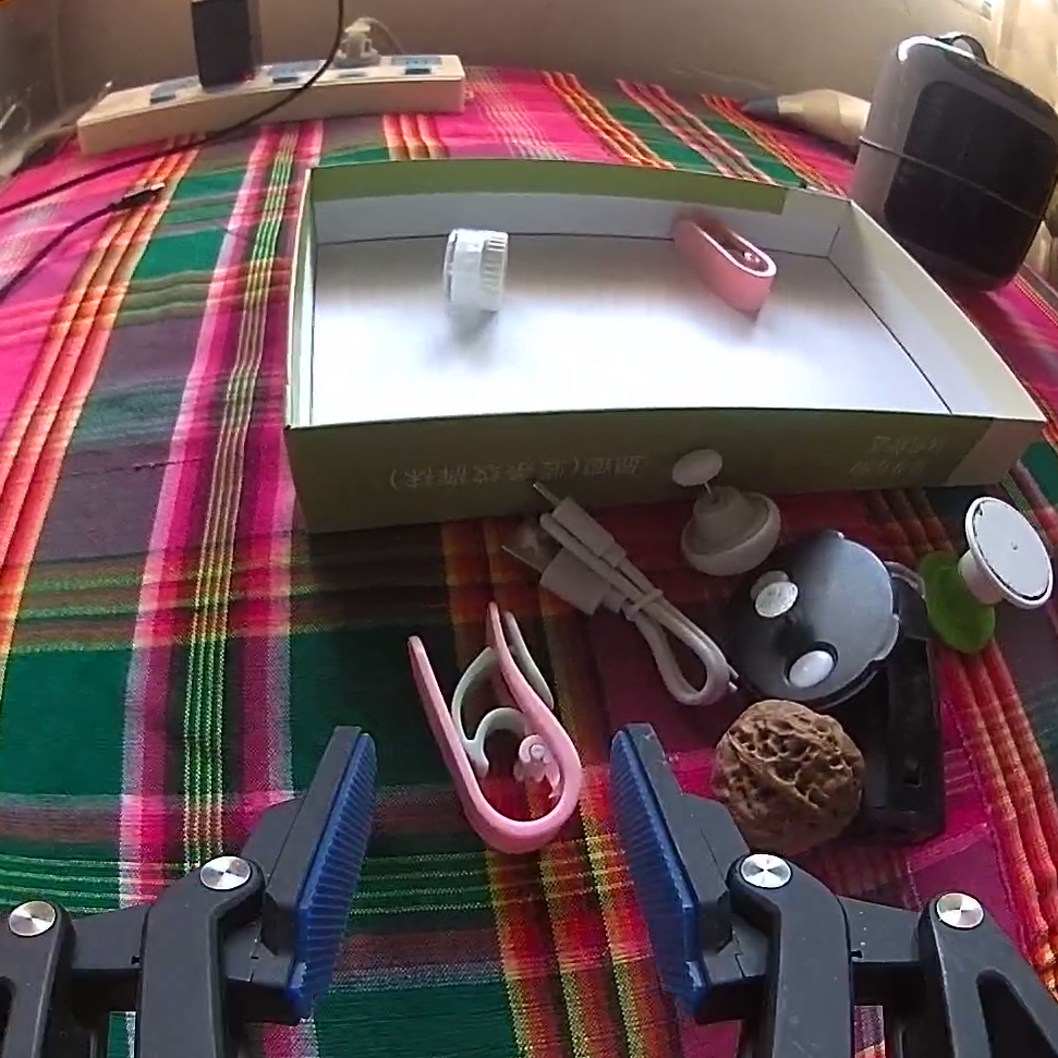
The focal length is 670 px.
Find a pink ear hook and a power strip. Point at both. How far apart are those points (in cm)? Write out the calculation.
Pink ear hook: pixel (547, 757), depth ≈ 12.9 cm
Power strip: pixel (409, 78), depth ≈ 32.5 cm
Difference across the image ≈ 34.0 cm
Depth difference = 32.5 − 12.9 = 19.6 cm
Straight-line distance = √(difference across the image² + depth difference²) = √(34.0² + 19.6²) = 39.2 cm
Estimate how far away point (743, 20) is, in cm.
43.0
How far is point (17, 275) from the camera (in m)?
0.220
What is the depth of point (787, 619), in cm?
14.0
